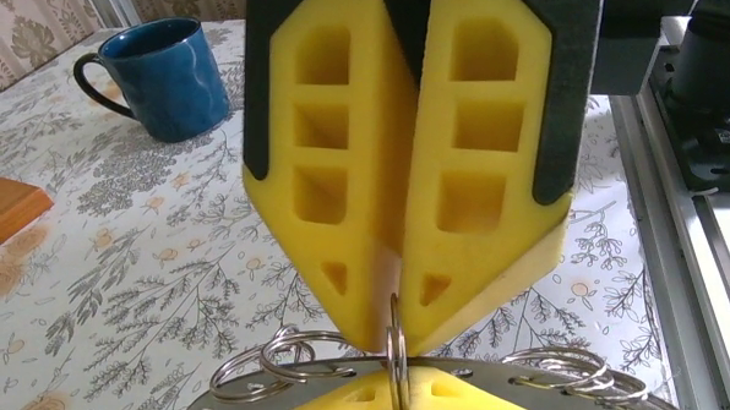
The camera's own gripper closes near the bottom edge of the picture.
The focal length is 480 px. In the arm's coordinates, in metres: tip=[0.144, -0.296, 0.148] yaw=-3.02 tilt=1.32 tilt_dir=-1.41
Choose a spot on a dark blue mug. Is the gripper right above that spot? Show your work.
Dark blue mug: at (159, 60)
Spot straight below the gripper: (405, 394)
Gap right in the image ~ -0.201 m
Gap up in the image ~ 0.329 m
Image right, in the arm's axes = (cos(yaw), sin(yaw)) = (cos(-3.02), sin(-3.02)) = (-0.993, -0.121)
Image up, in the arm's axes = (-sin(yaw), cos(yaw)) = (0.121, -0.993)
Move = gap right * image right + gap up * image up = -0.201 * (-0.993, -0.121) + 0.329 * (0.121, -0.993) = (0.239, -0.302) m
Goal = tip + move = (0.144, -0.296) + (0.239, -0.302) = (0.383, -0.598) m
Length of the move = sqrt(0.239**2 + (-0.302)**2) = 0.385 m
Lined up (within 0.02 m)? 0.385 >= 0.02, so no
